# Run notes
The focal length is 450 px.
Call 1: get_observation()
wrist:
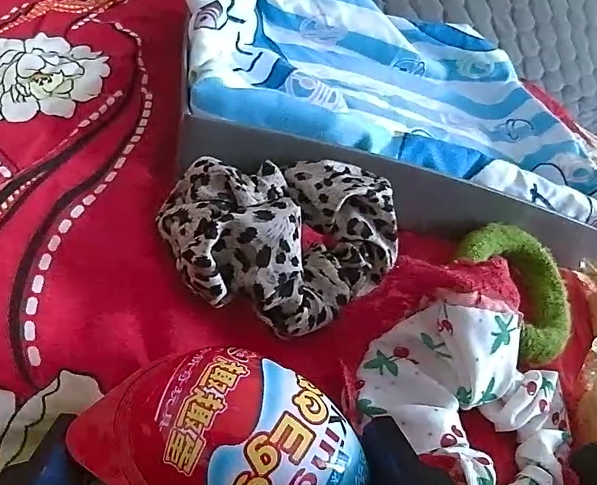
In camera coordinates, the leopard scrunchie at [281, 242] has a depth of 13 centimetres.
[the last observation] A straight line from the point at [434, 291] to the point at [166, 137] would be 14 centimetres long.
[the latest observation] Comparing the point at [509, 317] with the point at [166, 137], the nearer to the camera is the point at [509, 317].
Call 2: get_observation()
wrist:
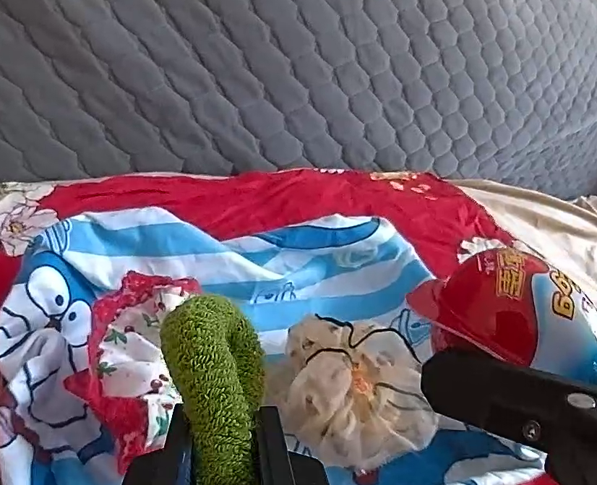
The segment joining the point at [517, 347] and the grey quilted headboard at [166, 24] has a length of 49 centimetres.
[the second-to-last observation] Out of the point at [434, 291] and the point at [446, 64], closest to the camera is the point at [434, 291].
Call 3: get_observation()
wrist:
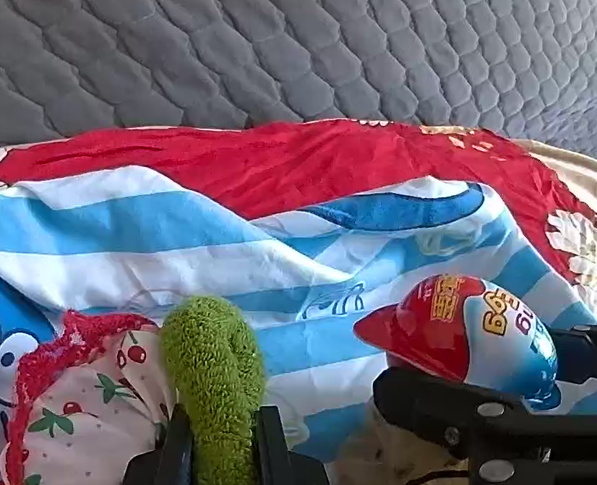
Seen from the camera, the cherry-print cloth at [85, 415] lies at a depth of 9 centimetres.
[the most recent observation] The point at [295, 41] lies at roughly 43 centimetres from the camera.
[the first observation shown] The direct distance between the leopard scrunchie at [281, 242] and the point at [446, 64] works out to 34 centimetres.
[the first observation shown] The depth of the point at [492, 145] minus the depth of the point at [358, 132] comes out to 15 centimetres.
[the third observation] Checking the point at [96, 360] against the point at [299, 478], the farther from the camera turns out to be the point at [96, 360].
